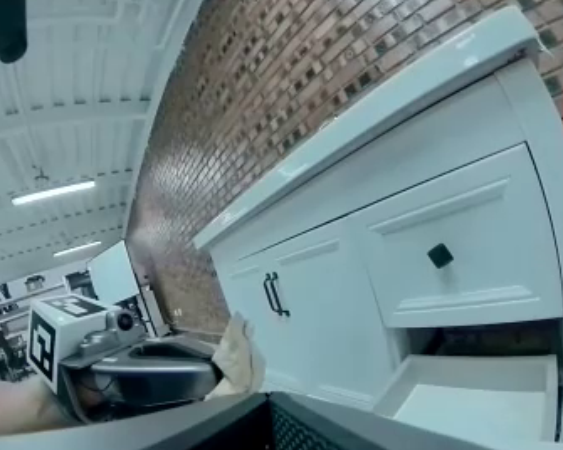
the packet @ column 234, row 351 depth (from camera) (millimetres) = 149
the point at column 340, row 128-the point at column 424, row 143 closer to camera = point at column 424, row 143
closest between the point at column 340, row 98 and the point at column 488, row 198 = point at column 488, row 198
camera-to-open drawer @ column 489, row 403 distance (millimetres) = 273
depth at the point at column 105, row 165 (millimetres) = 3503
